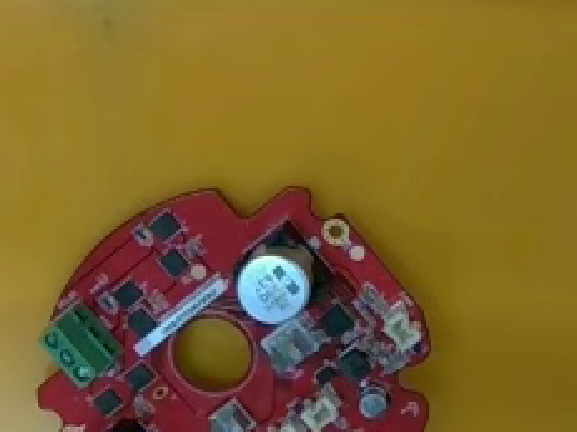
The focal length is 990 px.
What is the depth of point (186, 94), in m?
0.22
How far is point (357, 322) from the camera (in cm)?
23.0
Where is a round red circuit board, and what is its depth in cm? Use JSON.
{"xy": [237, 372], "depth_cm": 24.1}
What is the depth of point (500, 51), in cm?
22.0
